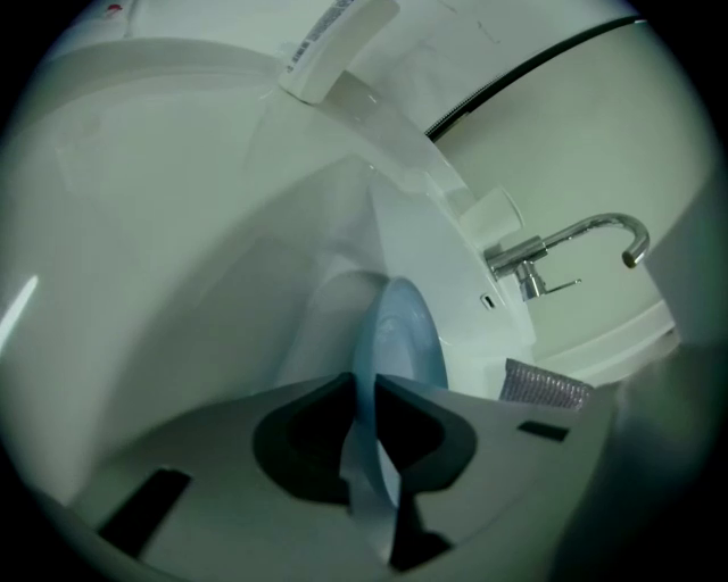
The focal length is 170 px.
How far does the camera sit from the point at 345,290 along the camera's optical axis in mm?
206

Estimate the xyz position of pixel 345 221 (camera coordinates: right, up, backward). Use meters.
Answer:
(-0.020, 0.079, -0.182)

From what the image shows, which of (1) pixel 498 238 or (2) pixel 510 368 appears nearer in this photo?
(2) pixel 510 368

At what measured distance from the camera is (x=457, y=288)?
245 mm

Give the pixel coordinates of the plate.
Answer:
[398, 340]

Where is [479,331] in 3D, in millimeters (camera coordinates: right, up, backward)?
(242, -83, -312)

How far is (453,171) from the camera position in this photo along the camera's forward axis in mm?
209

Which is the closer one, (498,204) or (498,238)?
(498,204)

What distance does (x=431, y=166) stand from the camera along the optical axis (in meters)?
0.206

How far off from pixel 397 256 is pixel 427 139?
0.176m

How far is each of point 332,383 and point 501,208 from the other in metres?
0.257

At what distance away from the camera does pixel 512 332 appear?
315 millimetres

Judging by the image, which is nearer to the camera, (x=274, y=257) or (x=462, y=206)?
(x=274, y=257)

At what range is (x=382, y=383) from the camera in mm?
90

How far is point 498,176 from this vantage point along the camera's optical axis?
295 millimetres

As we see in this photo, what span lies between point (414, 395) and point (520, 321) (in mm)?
536

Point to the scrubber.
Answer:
(544, 387)

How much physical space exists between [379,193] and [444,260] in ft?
0.399

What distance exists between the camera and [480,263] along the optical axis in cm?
22.0
